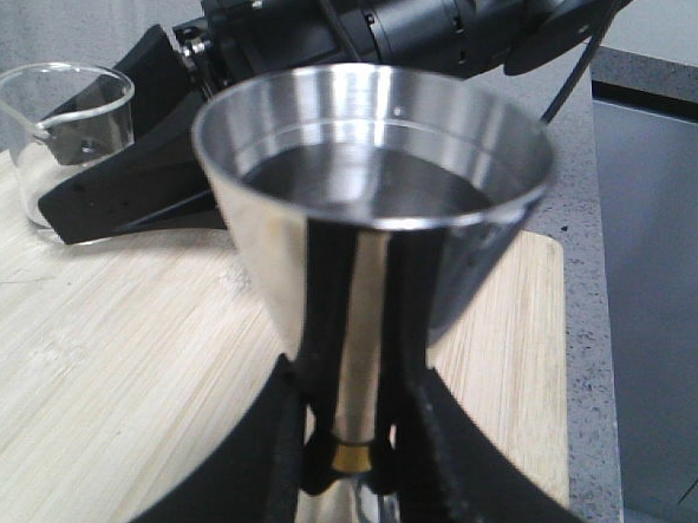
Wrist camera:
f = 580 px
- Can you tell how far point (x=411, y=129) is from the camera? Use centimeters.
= 10.7
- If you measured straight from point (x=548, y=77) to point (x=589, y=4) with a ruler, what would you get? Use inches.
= 12.5
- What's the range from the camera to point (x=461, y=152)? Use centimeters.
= 10.5
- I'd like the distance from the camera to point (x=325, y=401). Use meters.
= 0.091
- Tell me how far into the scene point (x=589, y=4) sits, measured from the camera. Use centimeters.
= 24.3
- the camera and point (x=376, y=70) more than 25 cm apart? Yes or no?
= no
